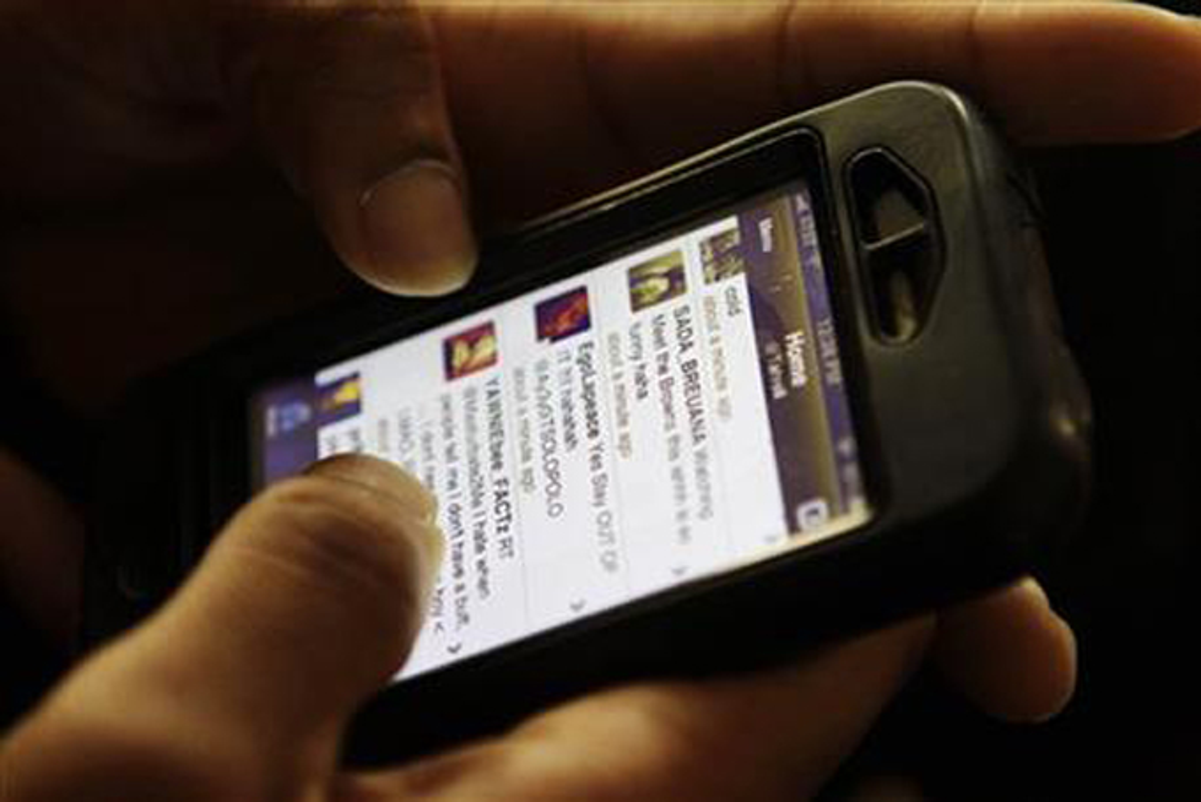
Q1. Need the black phone case's length.
1. 0.244 meters
2. 0.116 meters
A1. 2

Q2. What would you say the width of the black phone case is?
1. 0.057 meters
2. 0.092 meters
A2. 1

Q3. How wide must the gripper open to fit around the smartphone?
1. 0.059 meters
2. 0.036 meters
A3. 1

Q4. What's the camera's distance to the black phone case?
1. 0.268 meters
2. 0.160 meters
3. 0.095 meters
A4. 1

Q5. Could you tell me how long the smartphone is in the real world?
1. 0.121 meters
2. 0.443 meters
3. 0.231 meters
A5. 1

Q6. camera to the smartphone distance pls
1. 0.289 meters
2. 0.148 meters
A6. 1

